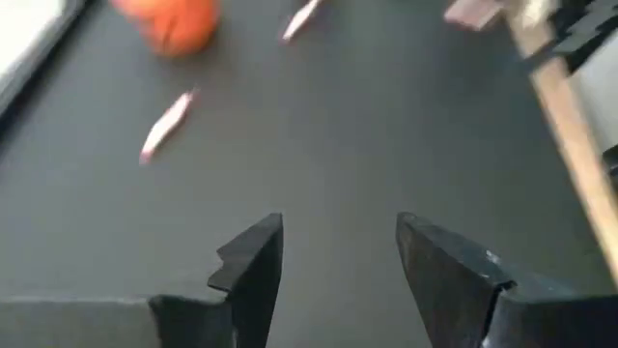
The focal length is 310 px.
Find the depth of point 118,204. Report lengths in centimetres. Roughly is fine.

~34 cm

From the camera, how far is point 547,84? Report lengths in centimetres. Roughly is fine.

~41 cm

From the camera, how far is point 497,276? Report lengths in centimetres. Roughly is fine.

~6 cm

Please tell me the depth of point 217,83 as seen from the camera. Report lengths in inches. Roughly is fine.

~17 in

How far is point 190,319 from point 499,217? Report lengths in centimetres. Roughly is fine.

~36 cm

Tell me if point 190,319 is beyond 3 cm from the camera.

yep

